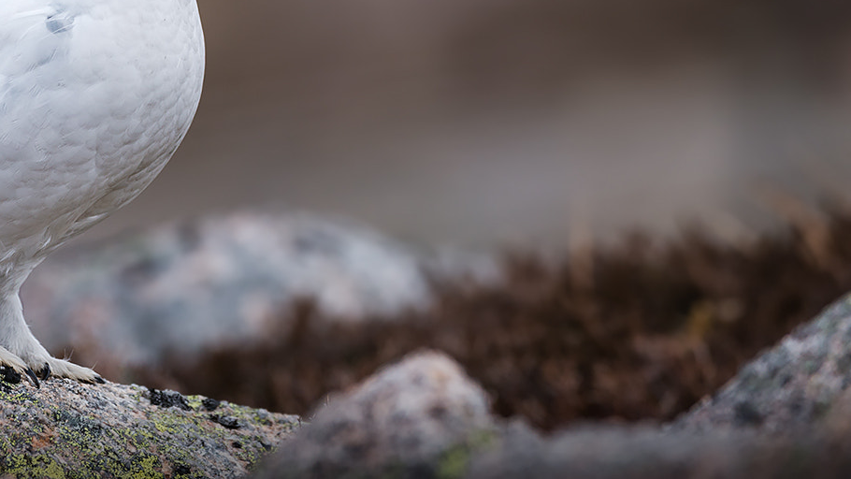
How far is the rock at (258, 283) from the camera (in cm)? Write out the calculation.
Opposite edges: (55, 351), (487, 253)
Actual span: about 21.5 cm
Apparent span = sqrt((487 - 55)^2 + (351 - 253)^2) = 443 px
Focal length: about 20060 px
Depth = focal length * actual span / apparent span = 20060 * 21.5 / 443 = 973.6 cm
